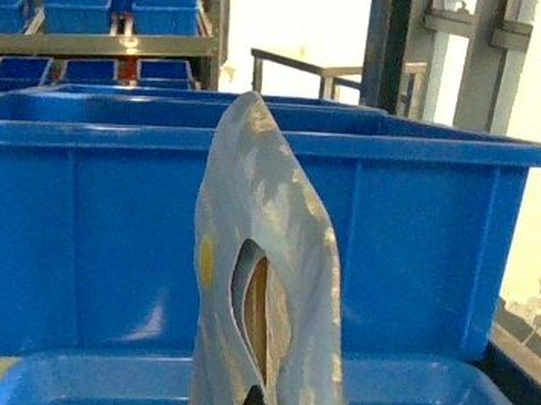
the depth at the deep blue bin seen at (102, 236), in meters?

0.402 meters

What depth does the camera see the spot at (14, 306) at, in meters?

0.405 meters

Please report the distance between the lens and the spot at (389, 308). In meters, please.

0.451 meters

Guess how far the spot at (247, 381) is from the lens. In meters, please.

0.110 meters

What's the as-the-crow-flies distance from the deep blue bin seen at (102, 236) to the spot at (267, 314), in meters?

0.309 meters

Judging by depth only, is the spot at (40, 108) nearer to the viewer than the spot at (29, 358)?

No

